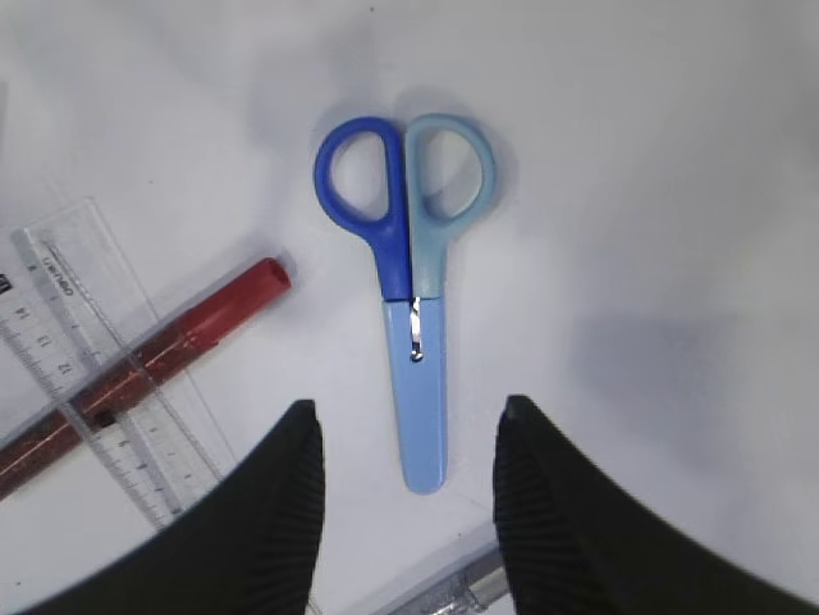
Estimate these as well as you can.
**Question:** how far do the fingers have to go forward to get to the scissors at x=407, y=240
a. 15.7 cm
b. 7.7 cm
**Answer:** b

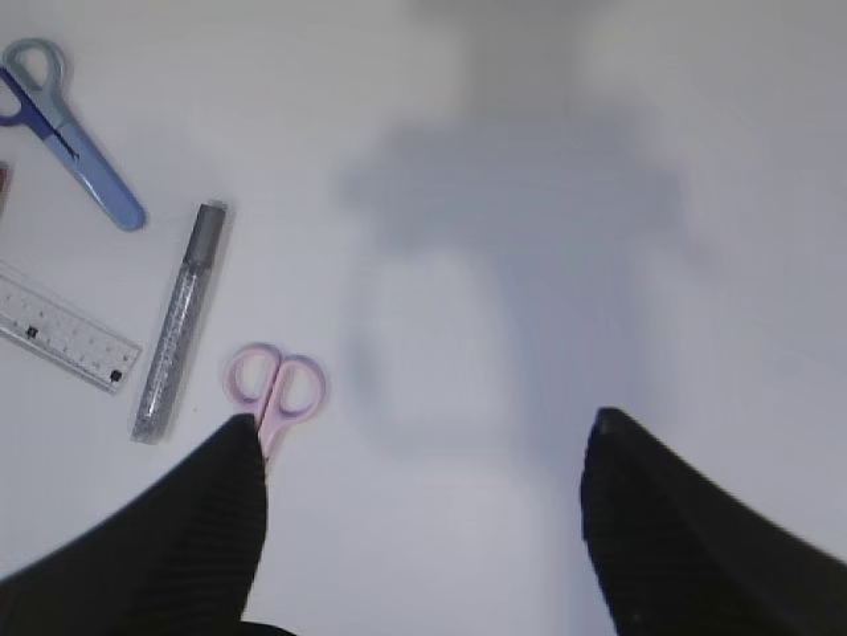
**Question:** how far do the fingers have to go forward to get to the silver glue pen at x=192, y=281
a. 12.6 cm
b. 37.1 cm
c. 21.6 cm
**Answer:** c

